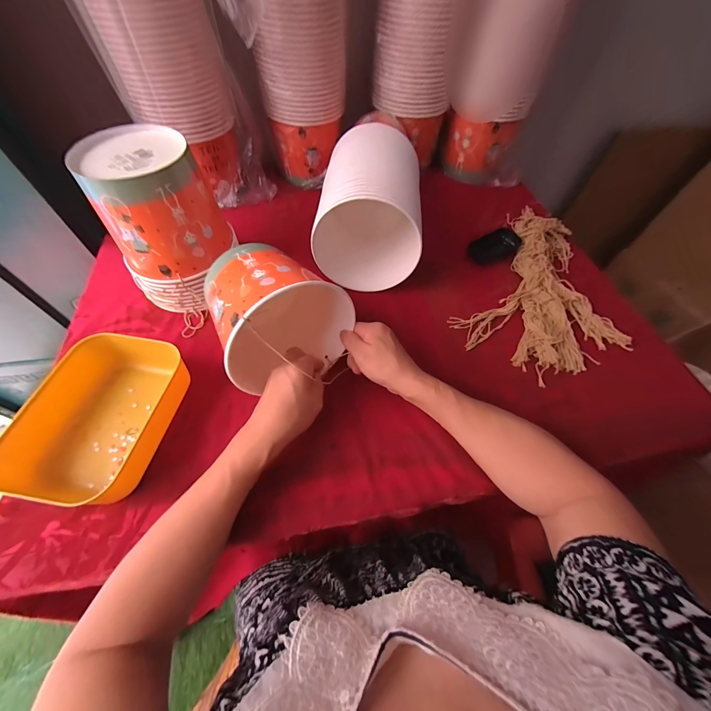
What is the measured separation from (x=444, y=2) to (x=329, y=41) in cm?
19.3

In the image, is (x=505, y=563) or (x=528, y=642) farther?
(x=505, y=563)

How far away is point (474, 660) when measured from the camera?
0.204 m

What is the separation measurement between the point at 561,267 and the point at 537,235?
0.242ft

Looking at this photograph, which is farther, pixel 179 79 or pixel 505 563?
pixel 505 563

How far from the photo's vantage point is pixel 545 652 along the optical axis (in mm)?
201

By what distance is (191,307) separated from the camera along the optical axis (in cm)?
47.2

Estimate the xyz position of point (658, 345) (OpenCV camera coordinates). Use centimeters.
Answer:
(45.9, -1.5, 45.3)

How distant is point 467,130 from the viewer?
2.075ft

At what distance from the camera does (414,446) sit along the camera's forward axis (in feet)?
1.199

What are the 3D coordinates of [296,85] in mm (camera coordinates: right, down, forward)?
(-103, -472, 523)

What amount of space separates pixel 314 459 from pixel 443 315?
30.6 centimetres

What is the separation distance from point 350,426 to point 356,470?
0.052 m

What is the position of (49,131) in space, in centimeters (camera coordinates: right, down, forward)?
(-46.8, -34.2, 45.7)

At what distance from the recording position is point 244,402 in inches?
16.05

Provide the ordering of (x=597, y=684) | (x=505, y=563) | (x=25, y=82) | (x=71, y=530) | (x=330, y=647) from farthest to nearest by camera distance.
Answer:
(x=505, y=563)
(x=25, y=82)
(x=71, y=530)
(x=330, y=647)
(x=597, y=684)

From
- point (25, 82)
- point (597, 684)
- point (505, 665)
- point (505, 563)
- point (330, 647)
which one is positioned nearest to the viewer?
point (597, 684)

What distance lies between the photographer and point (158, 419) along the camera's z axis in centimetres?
34.9

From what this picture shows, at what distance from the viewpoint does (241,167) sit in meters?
0.588

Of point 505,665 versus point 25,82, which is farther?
point 25,82

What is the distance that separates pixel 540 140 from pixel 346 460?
1.402m

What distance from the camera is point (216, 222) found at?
17.15 inches

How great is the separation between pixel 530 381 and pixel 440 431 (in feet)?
0.556
